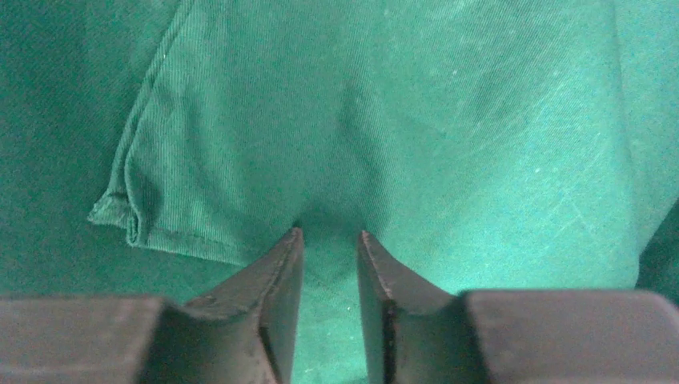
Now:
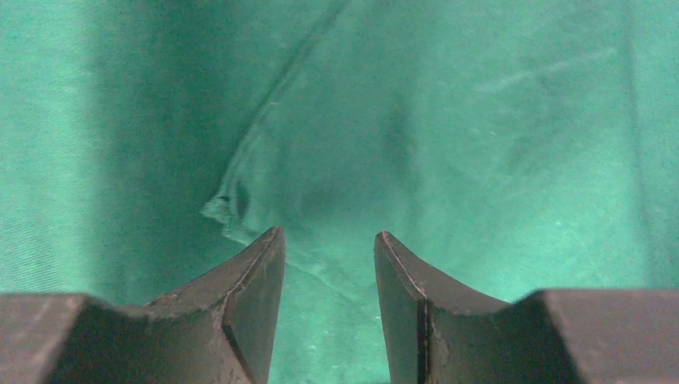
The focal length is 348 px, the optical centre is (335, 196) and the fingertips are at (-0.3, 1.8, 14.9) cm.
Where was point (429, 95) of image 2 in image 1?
[373, 30]
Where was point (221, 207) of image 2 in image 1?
[114, 205]
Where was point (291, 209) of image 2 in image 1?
[219, 195]
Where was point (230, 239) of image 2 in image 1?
[140, 248]
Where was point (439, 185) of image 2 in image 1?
[399, 142]
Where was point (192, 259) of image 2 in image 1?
[84, 281]
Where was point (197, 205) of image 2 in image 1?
[81, 210]
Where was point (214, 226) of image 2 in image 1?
[113, 235]
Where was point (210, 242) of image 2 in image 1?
[115, 256]
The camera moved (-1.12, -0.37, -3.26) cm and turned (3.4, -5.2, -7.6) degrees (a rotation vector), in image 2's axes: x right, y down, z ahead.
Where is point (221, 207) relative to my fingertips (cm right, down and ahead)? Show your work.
Same point in image 1: (114, 205)
Lens distortion: small
Corrected for the turn = (114, 205) rotated by (-3.4, 5.2, 7.6) degrees = (155, 199)
Shift in x = 155 - 221 = -66 px
Pixels from centre = 155 - 335 = -180 px
Depth = (focal length * move right - pixels from centre * move ahead) / shift = (348 * (-1.12) - (-180) * (-3.26)) / (-66) = (-389.76 - 586.8) / (-66) = -976.56 / (-66) = 14.8 cm
Right of the camera = (x - centre x) * depth / focal length = (221 - 335) * 14.8 / 348 = -4.8 cm
Down from the camera = (y - centre y) * depth / focal length = (207 - 196) * 14.8 / 348 = 0.5 cm
From the fingertips = (right, down, depth) - fingertips = (-4.8, 0.5, 14.8) - (-0.3, 1.8, 14.9) = (-4.5, -1.3, -0.1) cm
Would the fingertips close on that exact spot? maybe
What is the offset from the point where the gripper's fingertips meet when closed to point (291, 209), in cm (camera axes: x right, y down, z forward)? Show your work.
Same point in image 1: (219, 195)
Lens distortion: small
Corrected for the turn = (219, 195) rotated by (-3.4, 5.2, 7.6) degrees = (253, 202)
Shift in x = 253 - 291 = -38 px
Pixels from centre = 253 - 335 = -82 px
Depth = (focal length * move right - pixels from centre * move ahead) / shift = (348 * (-1.12) - (-82) * (-3.26)) / (-38) = (-389.76 - 267.32) / (-38) = -657.08 / (-38) = 17.3 cm
Right of the camera = (x - centre x) * depth / focal length = (291 - 335) * 17.3 / 348 = -2.2 cm
Down from the camera = (y - centre y) * depth / focal length = (209 - 196) * 17.3 / 348 = 0.6 cm
From the fingertips = (right, down, depth) - fingertips = (-2.2, 0.6, 17.3) - (-0.3, 1.8, 14.9) = (-1.9, -1.2, 2.4) cm
Would the fingertips close on that exact spot? no
